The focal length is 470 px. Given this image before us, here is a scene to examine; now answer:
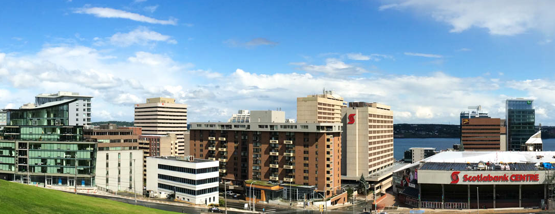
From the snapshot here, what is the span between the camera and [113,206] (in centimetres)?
6874

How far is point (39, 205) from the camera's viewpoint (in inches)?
2192

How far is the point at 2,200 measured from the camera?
172 ft

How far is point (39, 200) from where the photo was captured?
5806cm

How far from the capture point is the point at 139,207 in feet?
241
